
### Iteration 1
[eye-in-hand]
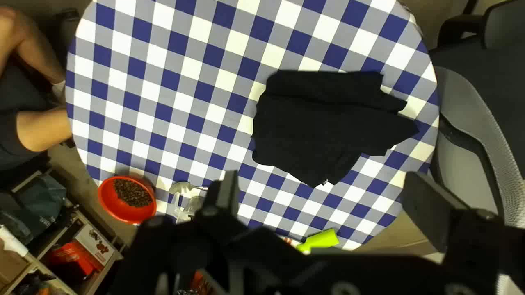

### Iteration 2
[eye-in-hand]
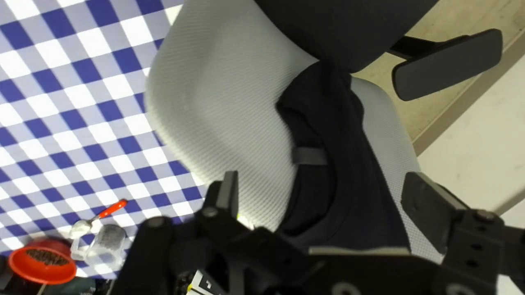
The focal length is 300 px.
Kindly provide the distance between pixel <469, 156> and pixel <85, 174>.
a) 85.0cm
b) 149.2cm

b

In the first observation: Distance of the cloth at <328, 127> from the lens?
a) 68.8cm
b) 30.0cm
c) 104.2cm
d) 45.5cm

a

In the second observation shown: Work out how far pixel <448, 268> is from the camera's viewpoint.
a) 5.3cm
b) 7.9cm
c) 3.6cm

b

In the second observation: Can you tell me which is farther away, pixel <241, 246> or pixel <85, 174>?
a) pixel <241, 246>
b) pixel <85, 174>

b

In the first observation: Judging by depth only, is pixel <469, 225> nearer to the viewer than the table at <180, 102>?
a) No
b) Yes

b

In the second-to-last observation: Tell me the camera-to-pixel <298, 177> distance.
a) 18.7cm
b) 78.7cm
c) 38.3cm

b

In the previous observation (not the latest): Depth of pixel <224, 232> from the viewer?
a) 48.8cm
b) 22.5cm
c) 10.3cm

c

